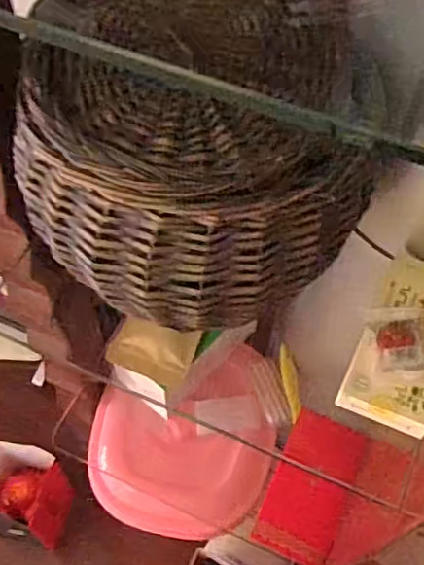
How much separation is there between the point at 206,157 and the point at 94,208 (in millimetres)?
79

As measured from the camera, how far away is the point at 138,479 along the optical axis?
843 mm

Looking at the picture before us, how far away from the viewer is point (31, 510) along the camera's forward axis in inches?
36.88

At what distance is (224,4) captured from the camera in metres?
0.468

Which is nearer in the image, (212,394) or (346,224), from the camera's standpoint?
(346,224)

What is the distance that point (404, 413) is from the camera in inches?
18.78

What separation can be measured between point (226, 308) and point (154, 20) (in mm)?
204

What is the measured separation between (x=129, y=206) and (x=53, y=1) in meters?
0.156

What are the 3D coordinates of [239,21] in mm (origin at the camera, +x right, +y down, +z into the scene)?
(19, -179, 465)

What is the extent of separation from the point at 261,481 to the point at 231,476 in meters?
0.040

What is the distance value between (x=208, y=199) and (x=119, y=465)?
1.825 feet

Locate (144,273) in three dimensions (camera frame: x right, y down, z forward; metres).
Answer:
(-0.045, -0.005, 0.427)

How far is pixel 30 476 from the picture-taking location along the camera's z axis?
0.924 m

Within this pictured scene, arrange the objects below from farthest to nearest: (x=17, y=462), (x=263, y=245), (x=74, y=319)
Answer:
1. (x=17, y=462)
2. (x=74, y=319)
3. (x=263, y=245)

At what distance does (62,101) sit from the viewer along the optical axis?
0.426 metres

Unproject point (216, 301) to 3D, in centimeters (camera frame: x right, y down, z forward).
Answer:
(0.3, 1.4, 43.5)

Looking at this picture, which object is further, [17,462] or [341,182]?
[17,462]

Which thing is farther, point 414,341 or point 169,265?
point 414,341

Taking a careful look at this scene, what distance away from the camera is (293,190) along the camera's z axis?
15.95 inches

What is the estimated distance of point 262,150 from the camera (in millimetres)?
420

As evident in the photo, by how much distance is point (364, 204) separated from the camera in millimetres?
460

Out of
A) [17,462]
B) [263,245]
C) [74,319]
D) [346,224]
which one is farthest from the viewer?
[17,462]

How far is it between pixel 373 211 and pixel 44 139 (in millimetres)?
299
